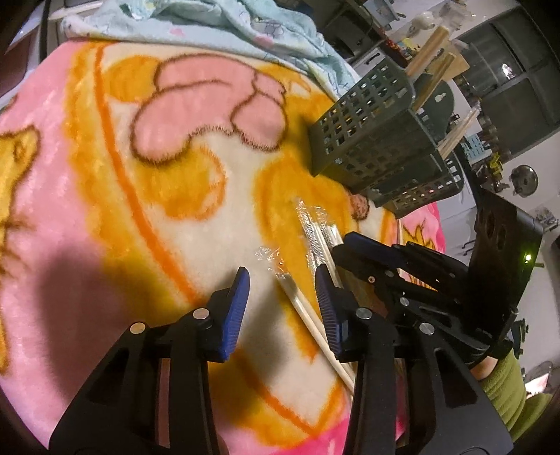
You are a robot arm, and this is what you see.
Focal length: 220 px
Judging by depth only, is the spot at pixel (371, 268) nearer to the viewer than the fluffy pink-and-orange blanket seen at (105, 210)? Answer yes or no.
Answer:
No.
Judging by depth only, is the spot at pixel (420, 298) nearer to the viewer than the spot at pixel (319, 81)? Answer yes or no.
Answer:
Yes.
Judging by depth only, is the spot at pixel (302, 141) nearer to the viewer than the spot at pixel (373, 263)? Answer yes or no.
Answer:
No.
